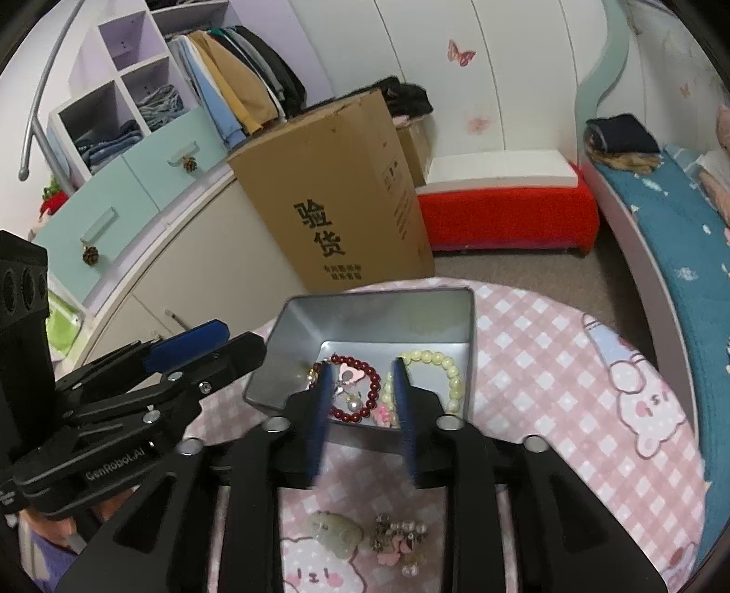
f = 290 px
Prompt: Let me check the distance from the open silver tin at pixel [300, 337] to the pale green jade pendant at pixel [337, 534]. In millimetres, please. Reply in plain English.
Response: Straight-line distance, the open silver tin at pixel [300, 337] to the pale green jade pendant at pixel [337, 534]: 163 millimetres.

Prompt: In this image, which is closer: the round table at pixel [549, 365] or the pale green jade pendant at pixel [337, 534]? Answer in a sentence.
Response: Measured from the camera, the closer of the round table at pixel [549, 365] and the pale green jade pendant at pixel [337, 534] is the pale green jade pendant.

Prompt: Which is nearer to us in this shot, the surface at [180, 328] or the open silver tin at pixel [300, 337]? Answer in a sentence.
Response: Weighing the surface at [180, 328] against the open silver tin at pixel [300, 337] for camera distance, the nearer is the open silver tin at pixel [300, 337].

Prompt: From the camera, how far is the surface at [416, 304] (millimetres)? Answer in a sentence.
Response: In camera coordinates, the surface at [416, 304] has a depth of 196 millimetres.

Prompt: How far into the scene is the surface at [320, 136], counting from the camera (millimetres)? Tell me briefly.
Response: The surface at [320, 136] is at a depth of 633 millimetres.

